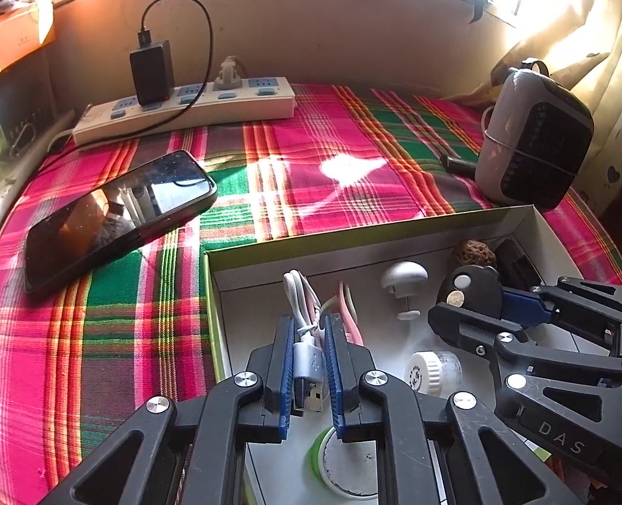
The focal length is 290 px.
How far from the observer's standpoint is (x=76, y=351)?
0.376 feet

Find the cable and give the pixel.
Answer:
(306, 355)

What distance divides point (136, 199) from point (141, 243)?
0.04 metres

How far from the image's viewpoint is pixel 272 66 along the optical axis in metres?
0.36

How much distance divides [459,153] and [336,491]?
0.34 metres

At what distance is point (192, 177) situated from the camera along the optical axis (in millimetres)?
193

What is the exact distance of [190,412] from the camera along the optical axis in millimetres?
67

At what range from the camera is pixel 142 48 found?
7.77 inches

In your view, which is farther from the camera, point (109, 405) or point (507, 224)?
point (507, 224)

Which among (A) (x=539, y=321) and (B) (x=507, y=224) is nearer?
(A) (x=539, y=321)

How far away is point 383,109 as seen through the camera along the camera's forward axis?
1.096 ft

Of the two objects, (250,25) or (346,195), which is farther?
(250,25)

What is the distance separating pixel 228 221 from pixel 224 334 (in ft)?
0.27

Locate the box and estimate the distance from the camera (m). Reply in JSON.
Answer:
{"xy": [355, 241], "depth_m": 0.147}

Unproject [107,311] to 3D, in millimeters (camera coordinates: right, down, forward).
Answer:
(-117, 34, 133)

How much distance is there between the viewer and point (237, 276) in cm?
14.2

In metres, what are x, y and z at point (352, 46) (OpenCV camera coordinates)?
(0.065, -0.313, 0.353)

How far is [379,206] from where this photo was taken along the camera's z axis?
0.684 ft

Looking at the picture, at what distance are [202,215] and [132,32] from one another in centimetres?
35.8
